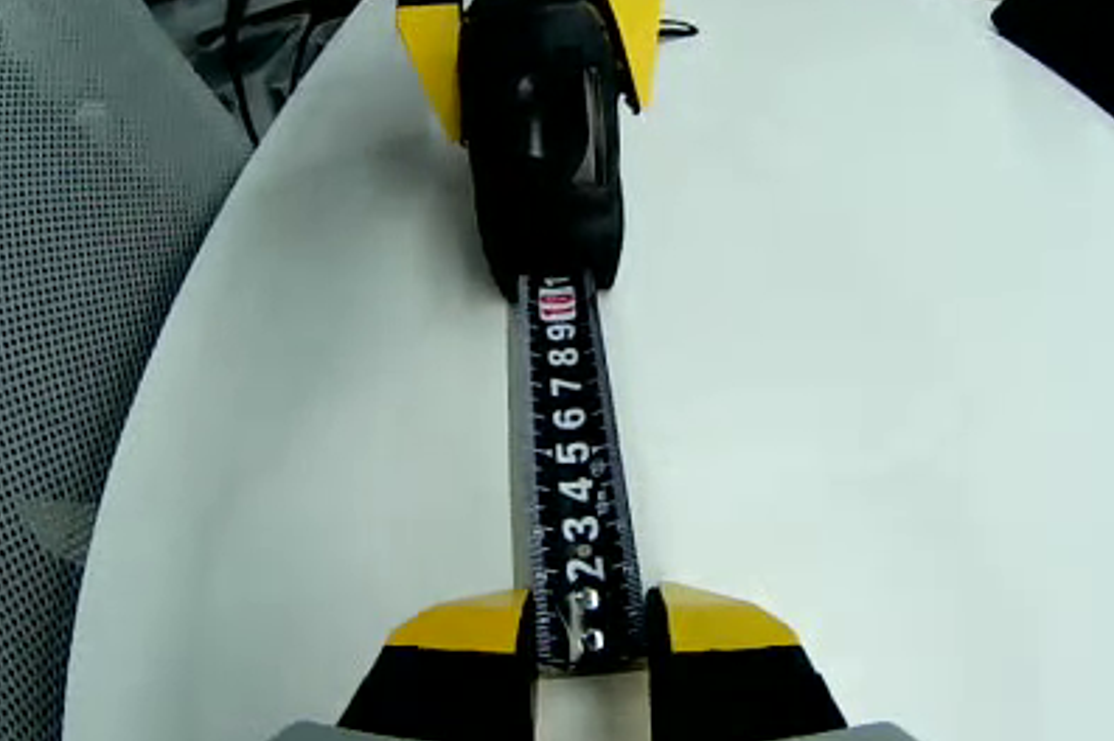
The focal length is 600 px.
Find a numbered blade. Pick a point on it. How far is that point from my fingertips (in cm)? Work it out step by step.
Where the fingertips would meet: at (591, 586), depth ~ 12.5 cm
Numbered blade: at (582, 529), depth ~ 12.6 cm
Ahead = object depth - fingertip depth = 12.6 - 12.5 = 0.1 cm
Right of the fingertips ~ -0.2 cm
Down from the fingertips ~ -1.4 cm
Total distance = sqrt(ahead**2 + right**2 + down**2) = sqrt(0.1**2 + (-0.2)**2 + (-1.4)**2) = 1.4 cm
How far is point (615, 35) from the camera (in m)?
0.180
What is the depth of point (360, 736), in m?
0.057
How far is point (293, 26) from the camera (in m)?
1.289
